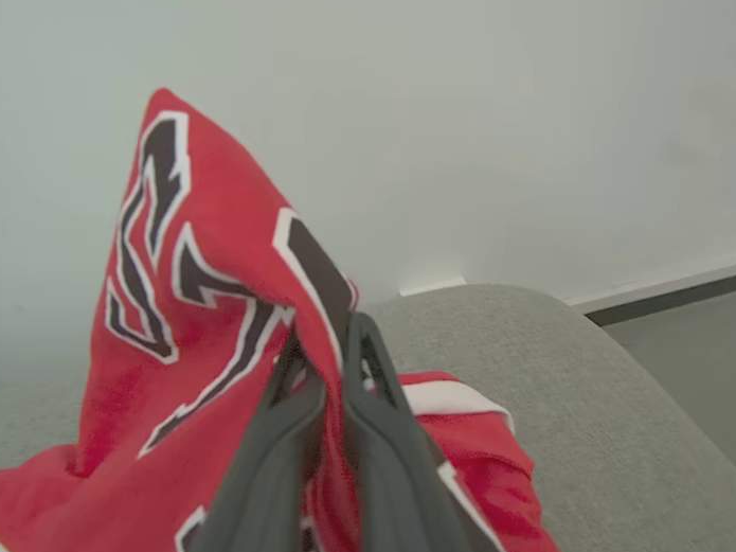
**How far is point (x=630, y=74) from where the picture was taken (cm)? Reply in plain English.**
The camera is separated from point (x=630, y=74) by 50.4 centimetres.

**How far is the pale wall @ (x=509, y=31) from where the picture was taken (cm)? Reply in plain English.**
The camera is separated from the pale wall @ (x=509, y=31) by 46.2 centimetres.

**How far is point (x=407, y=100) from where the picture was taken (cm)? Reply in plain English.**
The camera is separated from point (x=407, y=100) by 47.7 centimetres.

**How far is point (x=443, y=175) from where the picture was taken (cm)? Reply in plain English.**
The camera is separated from point (x=443, y=175) by 52.4 centimetres.

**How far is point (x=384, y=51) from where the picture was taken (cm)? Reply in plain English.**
The camera is separated from point (x=384, y=51) by 45.1 centimetres.

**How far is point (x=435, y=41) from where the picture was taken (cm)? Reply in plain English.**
The camera is separated from point (x=435, y=41) by 45.6 centimetres.

